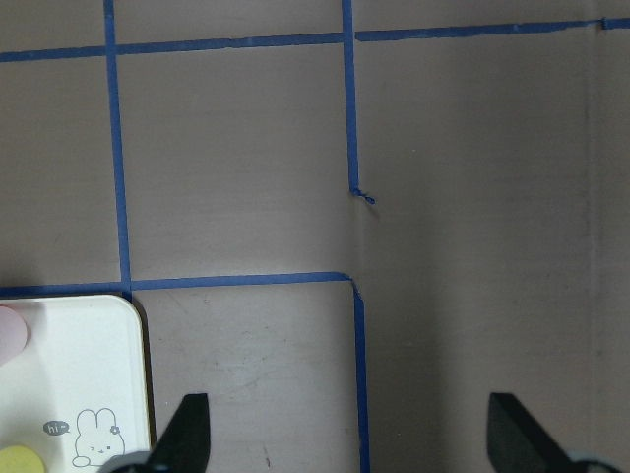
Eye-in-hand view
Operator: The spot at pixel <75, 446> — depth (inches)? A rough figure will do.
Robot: 19
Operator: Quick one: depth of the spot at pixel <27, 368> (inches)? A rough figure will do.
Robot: 19
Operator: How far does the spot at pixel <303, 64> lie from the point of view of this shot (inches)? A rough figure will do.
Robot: 18
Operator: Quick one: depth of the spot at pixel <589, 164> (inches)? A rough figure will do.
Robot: 18
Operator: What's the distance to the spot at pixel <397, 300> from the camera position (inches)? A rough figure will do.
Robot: 18
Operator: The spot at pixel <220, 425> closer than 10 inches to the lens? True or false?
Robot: False
